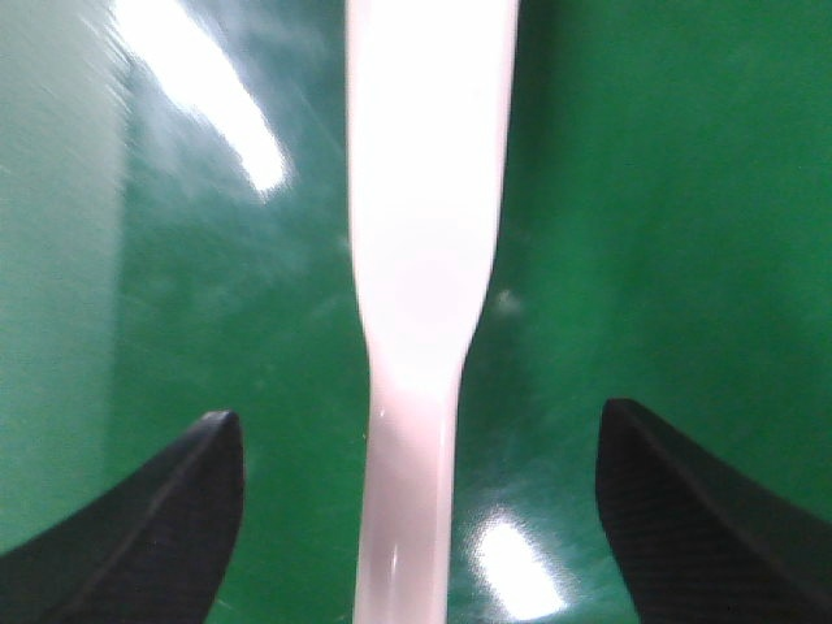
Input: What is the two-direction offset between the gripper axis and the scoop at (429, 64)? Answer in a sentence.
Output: Go 0.4 cm right and 6.6 cm up.
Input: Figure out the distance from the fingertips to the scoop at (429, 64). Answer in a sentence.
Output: Distance is 9.7 cm.
